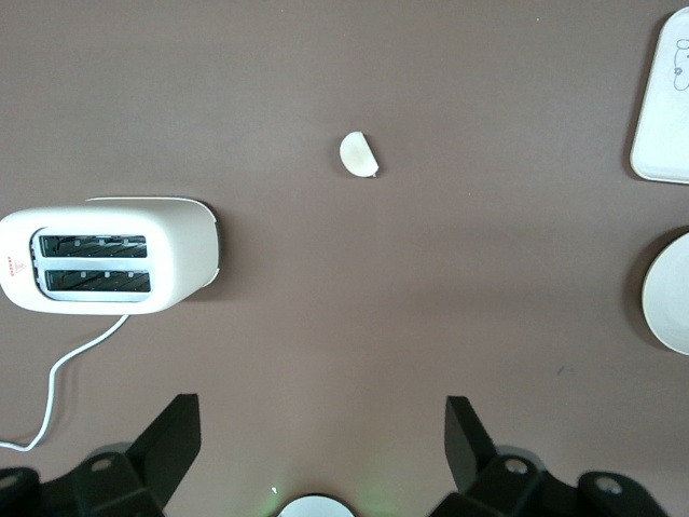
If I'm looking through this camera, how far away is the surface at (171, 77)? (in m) About 0.594 metres.
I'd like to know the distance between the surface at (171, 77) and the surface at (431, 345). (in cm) Just about 55.3 centimetres.
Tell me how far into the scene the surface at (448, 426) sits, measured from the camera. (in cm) 15.4 centimetres from the camera.
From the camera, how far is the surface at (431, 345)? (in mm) The surface at (431, 345) sits about 655 millimetres away.
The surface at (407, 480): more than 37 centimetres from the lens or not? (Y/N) Y
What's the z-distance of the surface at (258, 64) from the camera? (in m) Approximately 0.585 metres.
